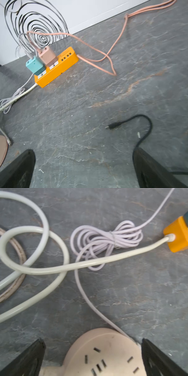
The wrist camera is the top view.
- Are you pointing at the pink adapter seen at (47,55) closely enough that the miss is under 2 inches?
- No.
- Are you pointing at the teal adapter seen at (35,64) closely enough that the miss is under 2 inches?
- No.
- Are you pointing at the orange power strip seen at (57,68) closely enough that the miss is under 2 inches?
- No.
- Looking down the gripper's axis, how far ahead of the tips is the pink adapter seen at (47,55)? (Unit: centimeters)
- The pink adapter seen at (47,55): 27.3 centimeters.
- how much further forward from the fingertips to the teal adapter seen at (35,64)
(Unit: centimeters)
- Looks like 27.0 centimeters.
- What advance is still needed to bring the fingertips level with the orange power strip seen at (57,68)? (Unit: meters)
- Estimated 0.273 meters.
